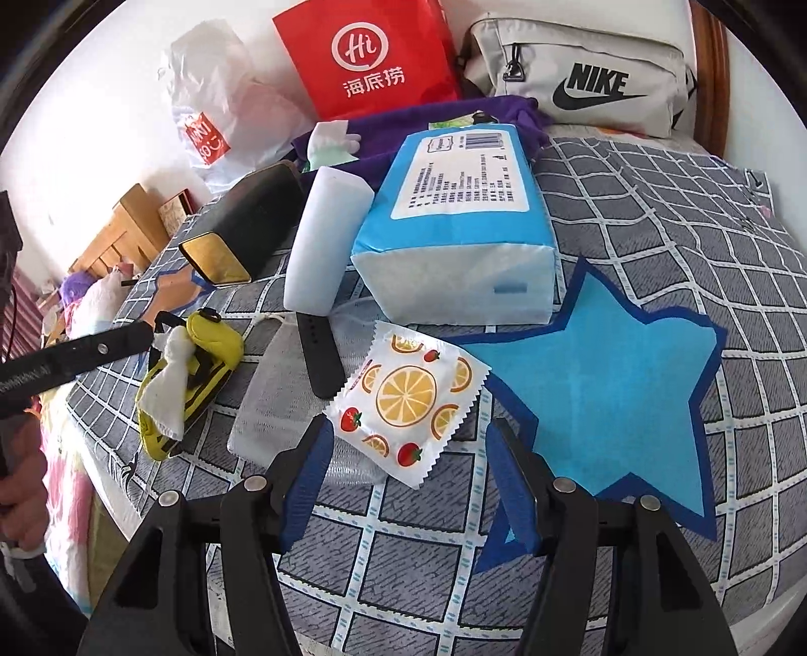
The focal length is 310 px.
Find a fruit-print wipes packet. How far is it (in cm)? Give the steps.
Position in the image: (416, 386)
Endpoints: (369, 458), (439, 339)
Size in pixels = √((439 − 369)² + (458 − 339)²) = 138 px
Real size ≈ 6.2 cm
Depth = focal length × real size / size in pixels = 310 × 6.2 / 138 = 13.9 cm
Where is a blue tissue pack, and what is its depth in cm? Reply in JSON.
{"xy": [455, 244], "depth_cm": 11.9}
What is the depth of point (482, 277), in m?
0.130
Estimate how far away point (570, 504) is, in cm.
6.4
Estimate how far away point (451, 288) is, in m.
0.139
